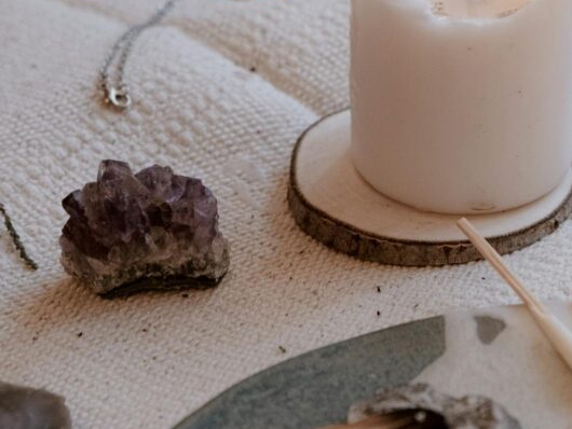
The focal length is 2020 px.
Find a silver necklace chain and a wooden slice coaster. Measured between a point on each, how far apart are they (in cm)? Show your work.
Silver necklace chain: at (124, 50), depth: about 73.8 cm
Wooden slice coaster: at (393, 222), depth: about 61.5 cm
Offset across the image: about 10.9 cm
Depth offset = 73.8 - 61.5 = 12.3 cm
Distance = sqrt(offset across the image^2 + depth offset^2) = sqrt(10.9^2 + 12.3^2) = 16.4 cm
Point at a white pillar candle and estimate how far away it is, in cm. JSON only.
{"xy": [466, 63], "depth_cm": 59.2}
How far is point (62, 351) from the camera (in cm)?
58.3
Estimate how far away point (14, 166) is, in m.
0.67
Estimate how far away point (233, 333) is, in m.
0.59
